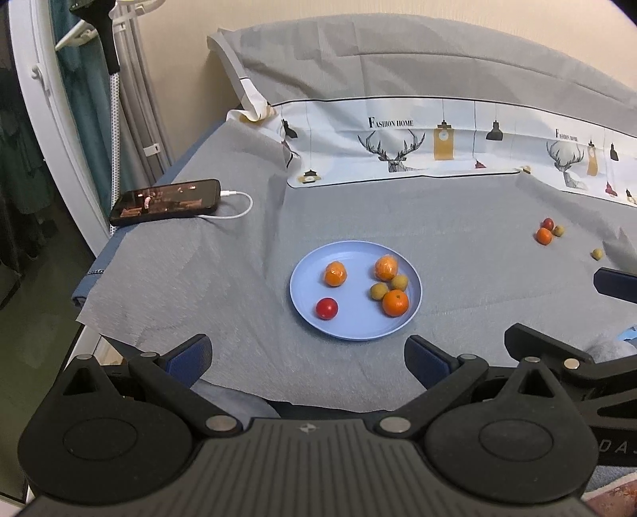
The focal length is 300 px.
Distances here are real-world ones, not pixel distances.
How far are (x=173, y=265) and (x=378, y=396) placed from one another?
11.54 inches

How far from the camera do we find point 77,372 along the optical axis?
2.73 inches

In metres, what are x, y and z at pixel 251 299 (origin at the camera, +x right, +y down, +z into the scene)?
(-0.078, 0.044, 0.383)

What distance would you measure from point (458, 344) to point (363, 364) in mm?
144

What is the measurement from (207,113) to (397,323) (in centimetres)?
96.1

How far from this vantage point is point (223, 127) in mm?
496

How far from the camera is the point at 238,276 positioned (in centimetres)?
38.3

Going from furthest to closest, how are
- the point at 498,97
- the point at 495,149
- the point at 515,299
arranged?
the point at 495,149 → the point at 498,97 → the point at 515,299

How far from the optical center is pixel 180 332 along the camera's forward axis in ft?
0.901

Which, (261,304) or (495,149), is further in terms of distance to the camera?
(495,149)

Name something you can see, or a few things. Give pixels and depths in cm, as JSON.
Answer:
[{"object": "red tomato", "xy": [327, 308], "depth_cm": 41.3}, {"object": "printed white sheet", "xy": [438, 151], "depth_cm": 75.4}, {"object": "blue plate", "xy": [307, 294], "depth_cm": 45.3}, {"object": "phone", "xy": [166, 202], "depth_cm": 37.4}]

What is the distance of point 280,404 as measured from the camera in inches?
12.74

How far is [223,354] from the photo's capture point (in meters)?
0.299

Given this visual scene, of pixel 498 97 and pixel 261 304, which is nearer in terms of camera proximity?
pixel 261 304

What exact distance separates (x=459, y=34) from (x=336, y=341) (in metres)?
0.846

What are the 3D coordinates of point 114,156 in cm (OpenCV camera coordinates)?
(-52.1, -29.1, 62.3)

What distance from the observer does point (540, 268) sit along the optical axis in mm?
457

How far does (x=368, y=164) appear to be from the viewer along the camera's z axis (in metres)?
0.769
